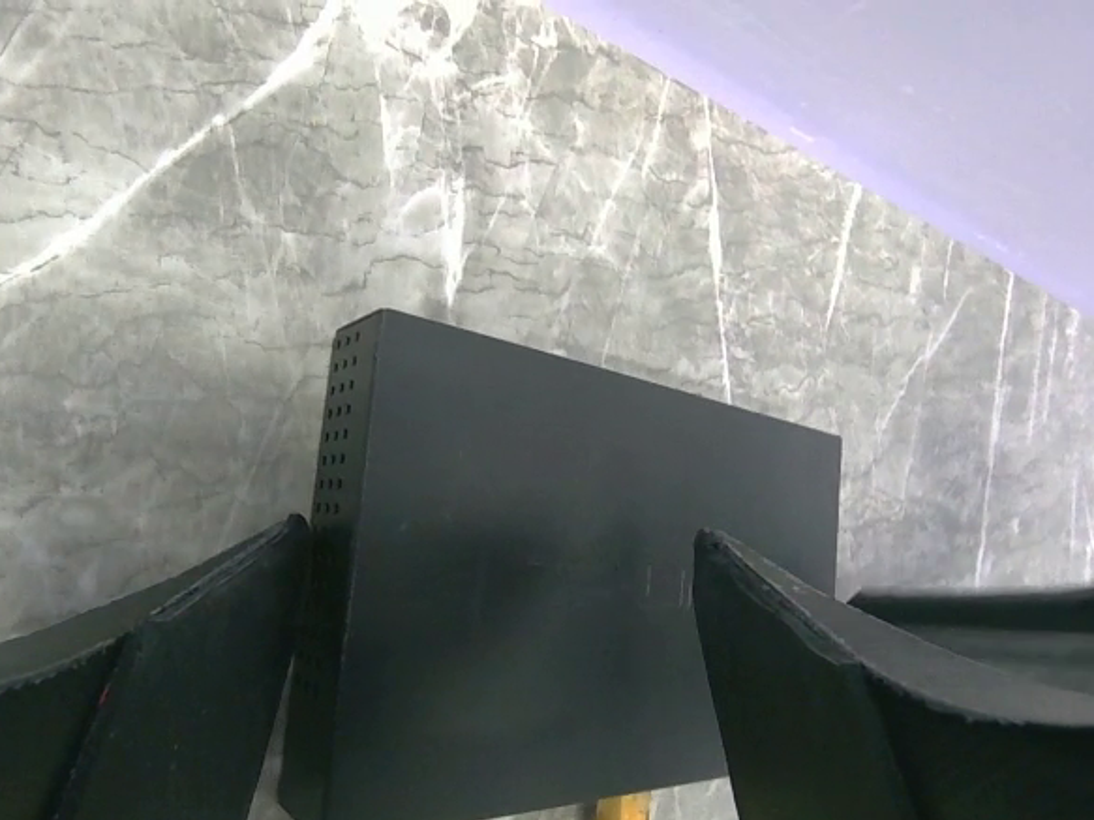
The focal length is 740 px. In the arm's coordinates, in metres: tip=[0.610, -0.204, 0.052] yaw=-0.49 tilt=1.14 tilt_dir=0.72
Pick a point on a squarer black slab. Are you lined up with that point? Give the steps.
Squarer black slab: pixel (500, 655)
Going straight down, the gripper lands at: (493, 542)
Offset right in the picture: about 0.003 m
Offset up in the picture: about -0.023 m
Picture right, in the arm's axes = (cos(yaw), sin(yaw)) = (cos(-0.49), sin(-0.49)) = (0.882, -0.471)
Picture up, in the arm's axes = (-sin(yaw), cos(yaw)) = (0.471, 0.882)
Move = offset right * picture right + offset up * picture up = 0.003 * (0.882, -0.471) + (-0.023) * (0.471, 0.882) = (-0.008, -0.022) m
New position = tip + move = (0.610, -0.204) + (-0.008, -0.022) = (0.602, -0.226) m
Distance to move = sqrt((-0.008)^2 + (-0.022)^2) = 0.023 m
Lined up (within 0.02 m)? 0.023 >= 0.02, so no
